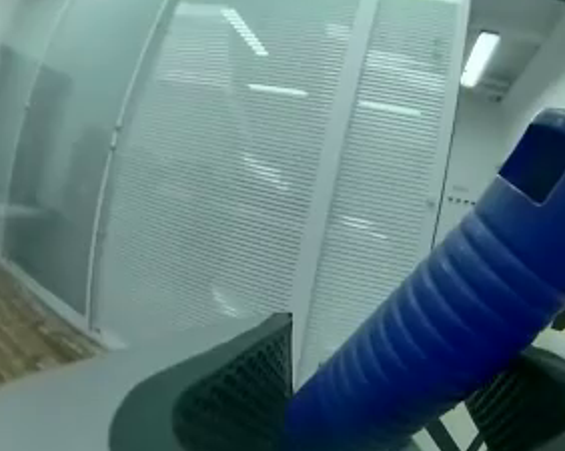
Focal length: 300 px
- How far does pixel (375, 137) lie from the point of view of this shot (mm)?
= 1201
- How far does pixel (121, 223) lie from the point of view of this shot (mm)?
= 1707
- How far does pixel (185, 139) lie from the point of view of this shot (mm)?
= 1539
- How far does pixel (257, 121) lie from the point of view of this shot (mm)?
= 1396
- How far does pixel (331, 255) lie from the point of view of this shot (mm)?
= 1299
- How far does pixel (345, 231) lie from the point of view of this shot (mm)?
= 1272
